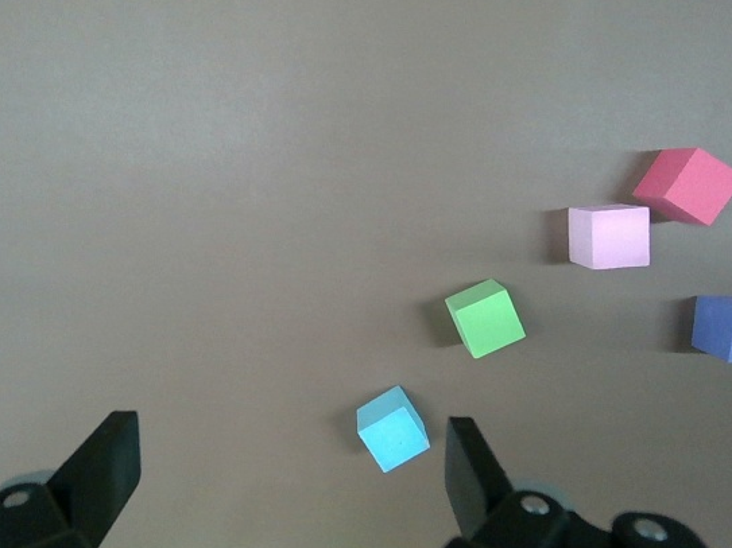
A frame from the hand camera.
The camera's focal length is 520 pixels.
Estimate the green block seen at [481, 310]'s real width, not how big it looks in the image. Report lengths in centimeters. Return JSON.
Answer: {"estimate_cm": 6.3}
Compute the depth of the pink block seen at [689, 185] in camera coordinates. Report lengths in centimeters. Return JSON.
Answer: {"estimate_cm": 53.6}
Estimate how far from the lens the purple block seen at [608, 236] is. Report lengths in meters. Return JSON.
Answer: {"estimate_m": 0.545}
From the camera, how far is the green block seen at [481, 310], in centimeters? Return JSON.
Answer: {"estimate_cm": 56.3}
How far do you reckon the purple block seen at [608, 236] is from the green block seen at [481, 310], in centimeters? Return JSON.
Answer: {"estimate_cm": 15.2}
